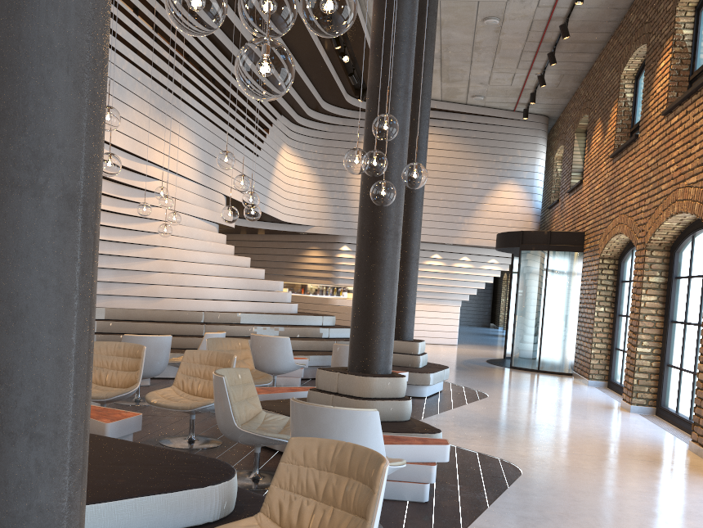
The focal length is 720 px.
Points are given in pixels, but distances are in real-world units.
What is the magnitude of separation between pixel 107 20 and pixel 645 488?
18.8ft

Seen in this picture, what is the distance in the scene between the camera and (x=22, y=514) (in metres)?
0.70

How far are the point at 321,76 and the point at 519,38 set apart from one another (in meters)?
4.17

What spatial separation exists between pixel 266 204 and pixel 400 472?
11.5 m

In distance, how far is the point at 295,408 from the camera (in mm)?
3980

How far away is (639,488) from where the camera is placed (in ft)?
18.1

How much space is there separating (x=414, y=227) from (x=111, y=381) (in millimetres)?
5198

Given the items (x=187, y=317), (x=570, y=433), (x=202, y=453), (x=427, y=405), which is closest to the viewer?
(x=202, y=453)

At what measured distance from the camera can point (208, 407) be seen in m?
5.79

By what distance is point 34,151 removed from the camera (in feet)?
2.30

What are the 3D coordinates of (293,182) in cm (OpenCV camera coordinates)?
(-142, -195, 1773)

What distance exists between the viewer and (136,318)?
1004 cm

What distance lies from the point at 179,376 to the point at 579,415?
5.24 metres

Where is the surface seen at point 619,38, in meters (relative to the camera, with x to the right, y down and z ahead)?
(4.51, -3.76, 12.53)

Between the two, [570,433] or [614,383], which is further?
[614,383]

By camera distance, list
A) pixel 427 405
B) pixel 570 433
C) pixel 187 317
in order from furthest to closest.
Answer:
pixel 187 317 > pixel 427 405 > pixel 570 433

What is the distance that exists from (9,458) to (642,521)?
15.8 ft

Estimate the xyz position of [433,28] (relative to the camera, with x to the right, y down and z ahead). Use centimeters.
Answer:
(115, -329, 1046)

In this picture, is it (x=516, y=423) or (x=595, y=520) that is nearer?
(x=595, y=520)

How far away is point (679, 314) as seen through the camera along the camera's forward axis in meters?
9.12

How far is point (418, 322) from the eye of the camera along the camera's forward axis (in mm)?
19802

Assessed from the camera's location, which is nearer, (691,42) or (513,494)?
(513,494)

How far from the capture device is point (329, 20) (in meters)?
2.11
